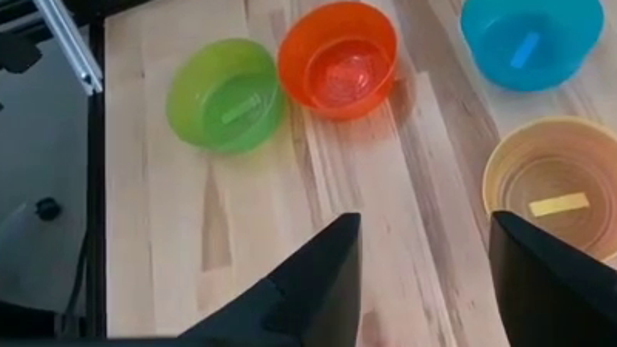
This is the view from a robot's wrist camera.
How far apart are the spot at column 22, row 210 and the spot at column 389, row 324 in real space, point to point? Roughly is fine.

Best guess: 1704 mm.

How far apart are the spot at column 403, row 236 and the spot at column 242, row 218 in real space, point to point? Roughly is fine.

Best guess: 158 mm.

How far apart are the spot at column 71, row 210 and the spot at column 532, row 320 in real space, point to point? Roughly is fine.

Best guess: 1829 mm.

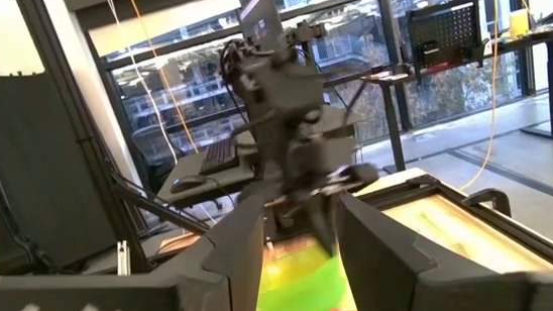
How far apart are the spot at column 286, row 176 and the spot at column 479, row 22 in real space, point to point? Roughly is fine.

Best guess: 2437 mm.

How far apart are the spot at column 439, row 93 and the spot at column 416, row 74 in real space, point to point? Roughly is fine.

Best guess: 1567 mm.

How far apart are the spot at column 519, row 174 and the spot at column 129, row 232 in real space, point to point? Roughly is fine.

Best guess: 2782 mm.

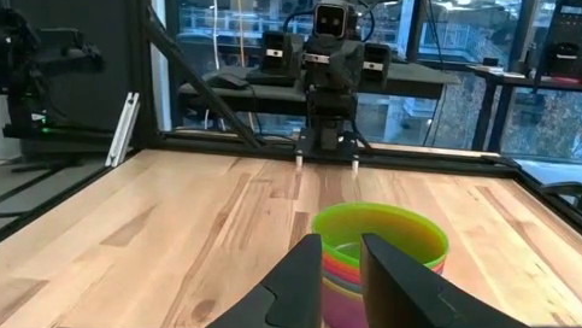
How far apart are the spot at column 171, row 111 and the spot at column 470, row 195 in real space, point to point? Roughly is fine.

Best guess: 643 mm.

How far apart are the spot at column 548, row 163 and the spot at column 492, row 41 in real space, point to point? Roughly is fine.

Best guess: 1245 mm.

How far apart are the spot at column 109, row 222 and the spot at column 284, row 80 in real space, point to point? Roughly is fine.

Best guess: 824 mm.

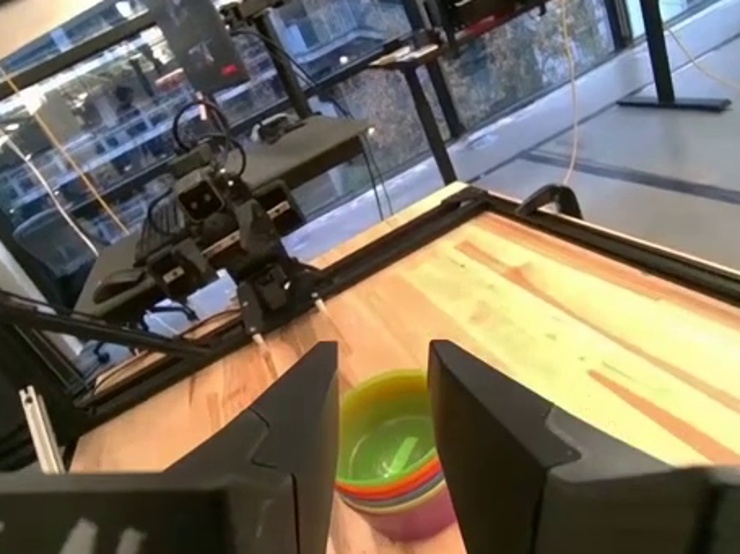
How far apart are the spot at column 249, row 361 and the spot at column 456, row 444 in real space, point to point? Roughly is fine.

Best guess: 695 mm.

How far apart are the spot at column 52, row 257 and the spot at column 666, row 73 in real space, point to point? Roughly is fine.

Best guess: 3975 mm.

How far apart are the spot at column 656, row 95 and the spot at column 708, row 486 in real space, point to point? Roughly is fine.

Best guess: 3974 mm.

